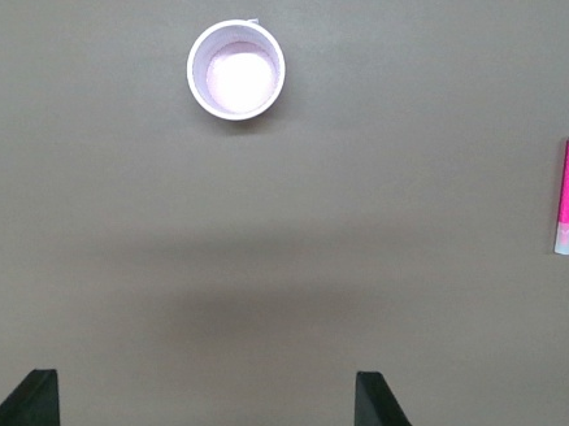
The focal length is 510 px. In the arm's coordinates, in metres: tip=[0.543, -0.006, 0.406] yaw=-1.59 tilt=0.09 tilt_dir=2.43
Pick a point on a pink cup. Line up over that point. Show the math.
Pink cup: pixel (237, 70)
Where the gripper would land: (252, 190)
Offset right in the picture ≈ -0.015 m
Offset up in the picture ≈ 0.132 m
Picture right, in the arm's axes = (cos(yaw), sin(yaw)) = (cos(-1.59), sin(-1.59)) = (-0.019, -1.000)
Picture up, in the arm's axes = (-sin(yaw), cos(yaw)) = (1.000, -0.019)
Move = offset right × picture right + offset up × picture up = -0.015 × (-0.019, -1.000) + 0.132 × (1.000, -0.019) = (0.132, 0.012) m
New position = tip + move = (0.543, -0.006) + (0.132, 0.012) = (0.675, 0.006) m
Length of the move = √(0.132² + 0.012²) = 0.133 m
Lined up before moving (within 0.02 m)? 0.133 ≥ 0.02, so no
